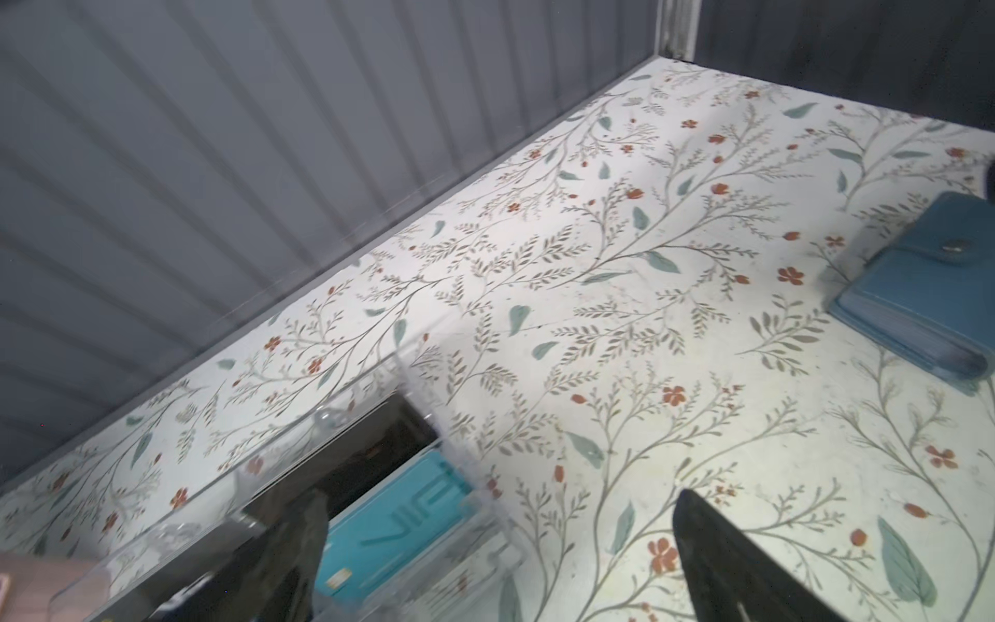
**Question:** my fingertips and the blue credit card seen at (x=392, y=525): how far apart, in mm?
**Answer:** Estimated at 124 mm.

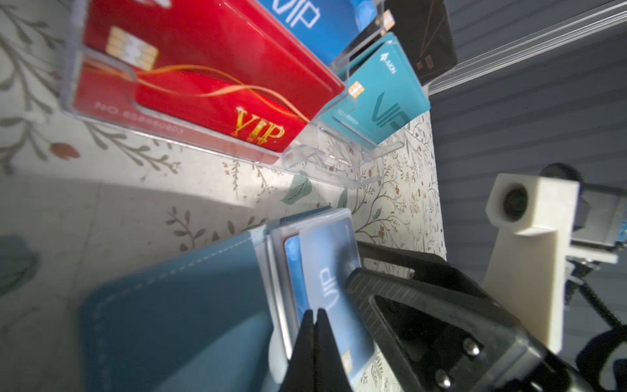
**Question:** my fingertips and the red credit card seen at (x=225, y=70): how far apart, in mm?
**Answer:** Estimated at 101 mm.

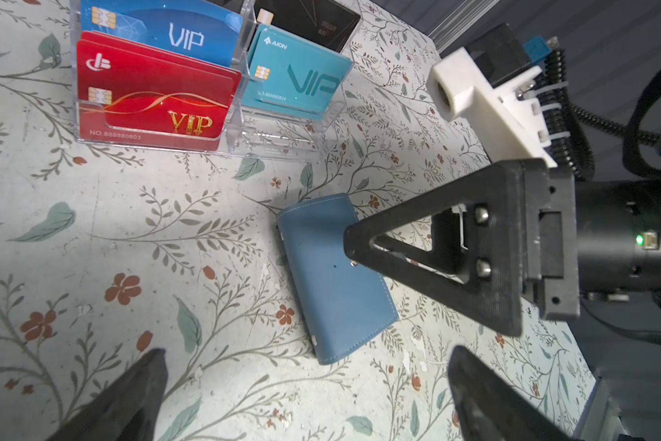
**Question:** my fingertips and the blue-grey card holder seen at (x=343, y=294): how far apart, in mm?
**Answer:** Estimated at 120 mm.

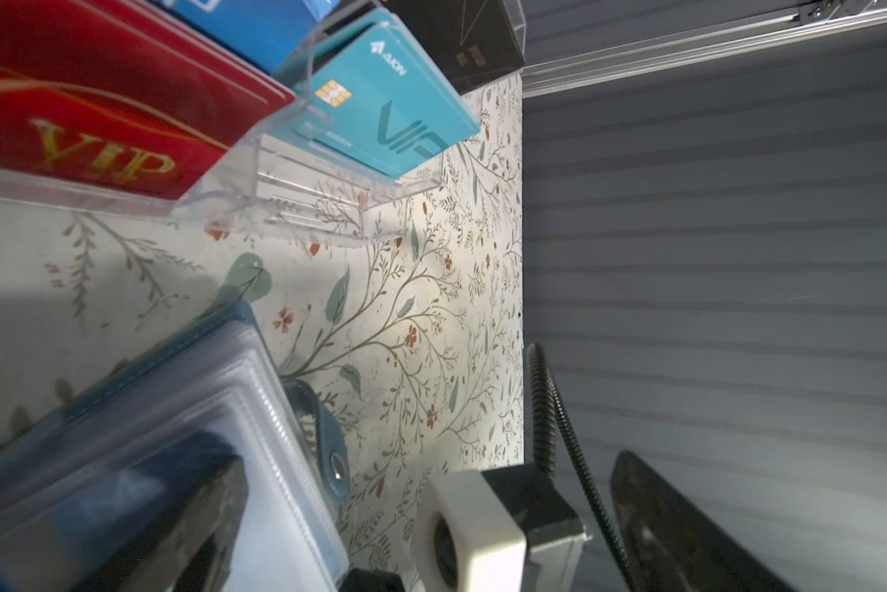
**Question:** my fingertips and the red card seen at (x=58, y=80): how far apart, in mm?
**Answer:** Estimated at 113 mm.

